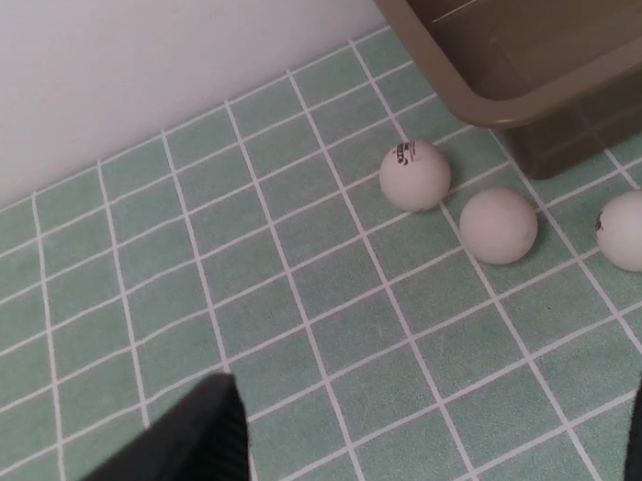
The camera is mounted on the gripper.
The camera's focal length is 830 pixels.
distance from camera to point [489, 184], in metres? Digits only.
0.456
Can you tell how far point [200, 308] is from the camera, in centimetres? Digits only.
47.6
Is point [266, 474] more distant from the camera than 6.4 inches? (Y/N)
Y.
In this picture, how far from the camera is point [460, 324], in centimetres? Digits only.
41.1
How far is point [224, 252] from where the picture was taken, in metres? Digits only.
0.494
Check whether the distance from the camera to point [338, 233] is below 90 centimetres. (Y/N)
Y.
